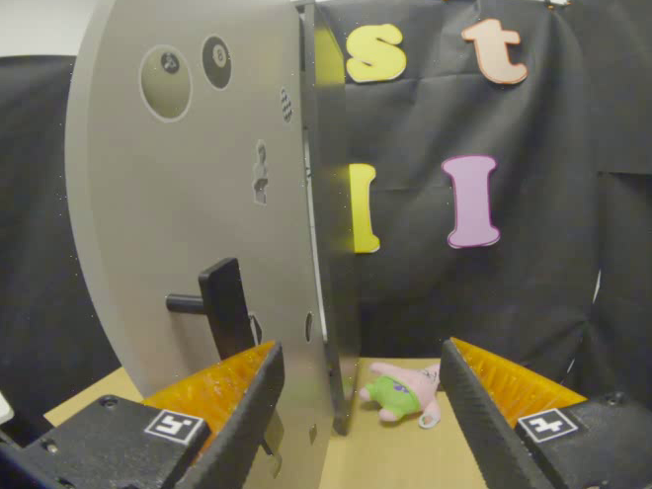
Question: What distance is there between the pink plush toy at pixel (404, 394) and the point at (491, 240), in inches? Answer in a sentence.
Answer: Measured in 3D, the distance from the pink plush toy at pixel (404, 394) to the point at (491, 240) is 21.8 in.

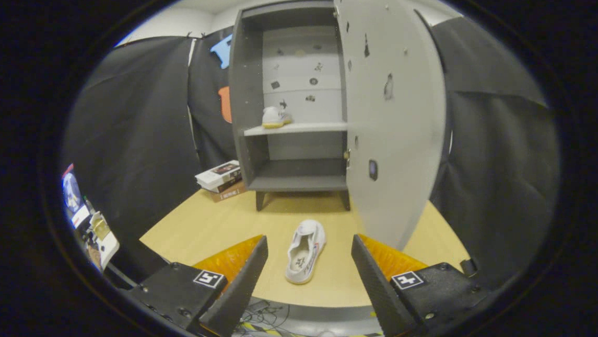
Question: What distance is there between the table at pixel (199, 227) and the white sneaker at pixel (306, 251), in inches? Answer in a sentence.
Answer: Measured in 3D, the distance from the table at pixel (199, 227) to the white sneaker at pixel (306, 251) is 16.8 in.

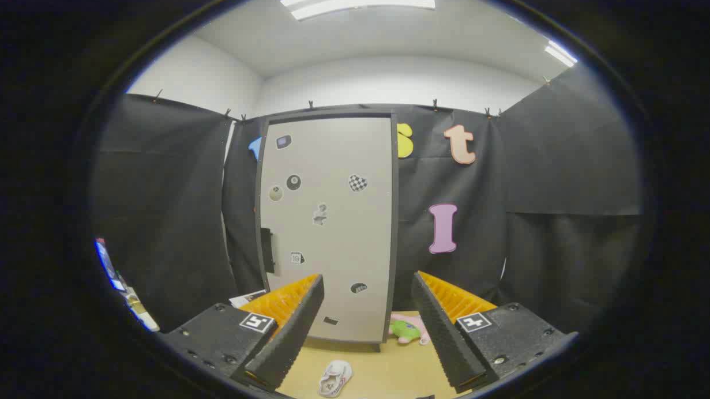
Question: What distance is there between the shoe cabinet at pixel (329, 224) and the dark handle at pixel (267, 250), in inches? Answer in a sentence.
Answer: Measured in 3D, the distance from the shoe cabinet at pixel (329, 224) to the dark handle at pixel (267, 250) is 8.3 in.

